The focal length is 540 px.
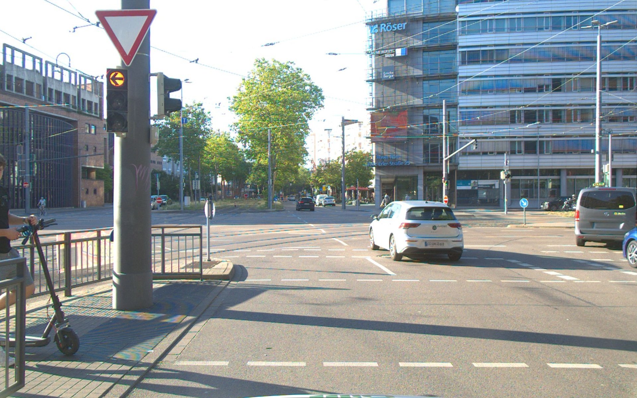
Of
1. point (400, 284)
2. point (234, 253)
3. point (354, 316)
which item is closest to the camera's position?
point (354, 316)

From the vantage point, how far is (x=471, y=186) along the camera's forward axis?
205ft

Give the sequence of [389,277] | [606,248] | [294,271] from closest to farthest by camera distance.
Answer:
[389,277], [294,271], [606,248]

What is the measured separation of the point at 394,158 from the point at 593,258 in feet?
161

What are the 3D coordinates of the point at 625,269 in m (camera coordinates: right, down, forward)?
(6.71, 1.56, 11.89)

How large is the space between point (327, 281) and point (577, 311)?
4.25 meters

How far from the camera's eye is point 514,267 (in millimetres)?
12077

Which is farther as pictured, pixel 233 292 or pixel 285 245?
pixel 285 245

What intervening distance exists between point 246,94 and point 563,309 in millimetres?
61753

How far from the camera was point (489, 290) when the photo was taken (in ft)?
29.5

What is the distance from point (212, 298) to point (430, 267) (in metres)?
5.56

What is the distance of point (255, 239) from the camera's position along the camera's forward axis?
20.0 m

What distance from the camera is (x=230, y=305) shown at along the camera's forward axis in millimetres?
7672

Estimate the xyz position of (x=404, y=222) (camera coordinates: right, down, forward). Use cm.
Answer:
(192, 60, 1275)

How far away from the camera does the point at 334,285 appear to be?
30.9ft

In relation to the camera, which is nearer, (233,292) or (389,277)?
(233,292)

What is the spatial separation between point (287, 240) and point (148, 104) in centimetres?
1230

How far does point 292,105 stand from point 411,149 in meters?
16.7

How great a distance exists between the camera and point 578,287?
9430 millimetres

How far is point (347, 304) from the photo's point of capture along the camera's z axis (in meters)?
7.79

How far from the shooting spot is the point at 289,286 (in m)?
9.40

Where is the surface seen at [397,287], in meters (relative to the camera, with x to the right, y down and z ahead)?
(1.29, 1.52, 9.34)
